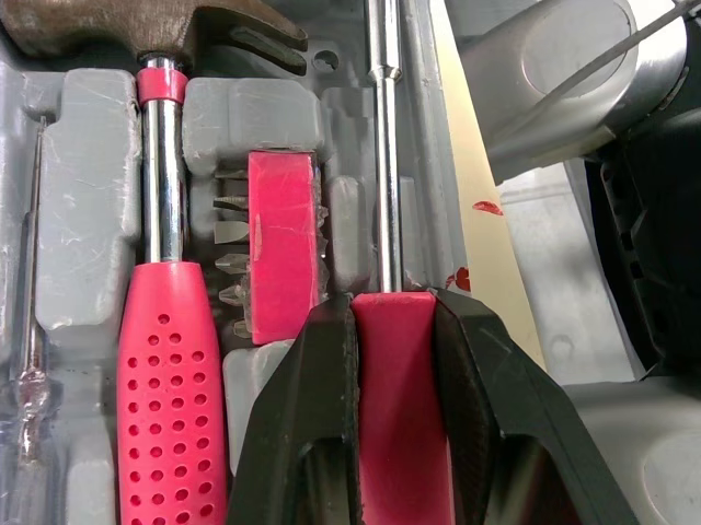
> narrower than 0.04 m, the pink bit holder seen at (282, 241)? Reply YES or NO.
YES
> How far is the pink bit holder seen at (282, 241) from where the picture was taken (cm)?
10 cm, roughly.
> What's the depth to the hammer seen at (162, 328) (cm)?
Estimated at 9 cm.
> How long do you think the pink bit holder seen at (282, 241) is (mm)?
45 mm end to end.
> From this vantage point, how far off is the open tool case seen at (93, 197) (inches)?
4 in, roughly.
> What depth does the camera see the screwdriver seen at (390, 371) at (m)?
Around 0.09 m.
